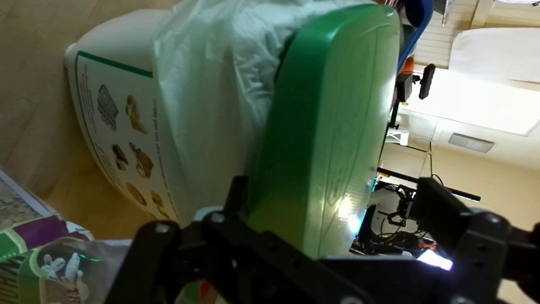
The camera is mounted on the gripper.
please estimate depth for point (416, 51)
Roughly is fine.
2597 millimetres
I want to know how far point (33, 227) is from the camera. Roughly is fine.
173 millimetres
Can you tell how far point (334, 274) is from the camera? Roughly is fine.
77 millimetres
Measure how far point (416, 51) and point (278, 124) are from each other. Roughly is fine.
2858 millimetres
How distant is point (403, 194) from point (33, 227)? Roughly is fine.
1172 millimetres
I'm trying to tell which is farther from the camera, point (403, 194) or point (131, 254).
point (403, 194)
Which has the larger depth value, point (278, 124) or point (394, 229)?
point (394, 229)
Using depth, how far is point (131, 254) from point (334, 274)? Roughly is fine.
60 millimetres
